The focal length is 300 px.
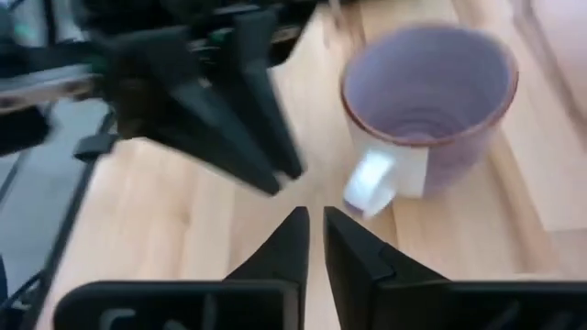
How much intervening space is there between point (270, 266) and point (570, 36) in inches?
13.45

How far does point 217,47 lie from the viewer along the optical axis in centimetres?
14.4

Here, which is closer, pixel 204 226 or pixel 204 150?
pixel 204 150

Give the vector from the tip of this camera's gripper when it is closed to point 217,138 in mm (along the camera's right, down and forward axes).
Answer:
(-40, -30, 13)

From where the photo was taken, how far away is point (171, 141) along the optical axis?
13.8 centimetres

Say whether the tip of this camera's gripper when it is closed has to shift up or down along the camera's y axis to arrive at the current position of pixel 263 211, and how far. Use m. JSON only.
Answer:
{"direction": "down", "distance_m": 0.021}

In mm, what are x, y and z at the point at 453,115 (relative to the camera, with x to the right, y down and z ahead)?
(109, -34, 198)

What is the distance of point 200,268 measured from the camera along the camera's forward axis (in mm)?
258

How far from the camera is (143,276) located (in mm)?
270

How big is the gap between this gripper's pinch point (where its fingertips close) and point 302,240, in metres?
0.032

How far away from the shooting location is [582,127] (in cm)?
21.9

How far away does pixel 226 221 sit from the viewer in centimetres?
27.2

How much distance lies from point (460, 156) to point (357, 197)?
0.058 meters

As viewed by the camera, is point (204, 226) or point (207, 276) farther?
point (204, 226)

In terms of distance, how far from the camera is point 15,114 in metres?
0.119

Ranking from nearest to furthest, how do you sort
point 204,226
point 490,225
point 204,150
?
point 204,150, point 490,225, point 204,226

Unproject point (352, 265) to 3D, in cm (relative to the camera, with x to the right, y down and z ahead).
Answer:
(1.6, 2.5, 7.6)

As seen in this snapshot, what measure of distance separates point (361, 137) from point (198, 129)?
0.276ft

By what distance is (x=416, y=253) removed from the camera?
0.213 m

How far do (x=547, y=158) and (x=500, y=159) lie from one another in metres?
0.030

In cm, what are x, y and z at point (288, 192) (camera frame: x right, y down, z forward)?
(-0.2, 2.3, 26.7)

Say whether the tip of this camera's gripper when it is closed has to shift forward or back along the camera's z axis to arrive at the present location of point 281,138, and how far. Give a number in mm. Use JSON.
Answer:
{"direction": "forward", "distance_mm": 26}

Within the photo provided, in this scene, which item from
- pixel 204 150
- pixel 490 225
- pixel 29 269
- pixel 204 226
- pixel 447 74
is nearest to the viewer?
pixel 204 150

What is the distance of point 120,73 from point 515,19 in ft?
1.129

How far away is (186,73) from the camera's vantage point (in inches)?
4.59

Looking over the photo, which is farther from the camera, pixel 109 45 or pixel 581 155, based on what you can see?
pixel 581 155

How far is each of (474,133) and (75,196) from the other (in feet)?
1.317
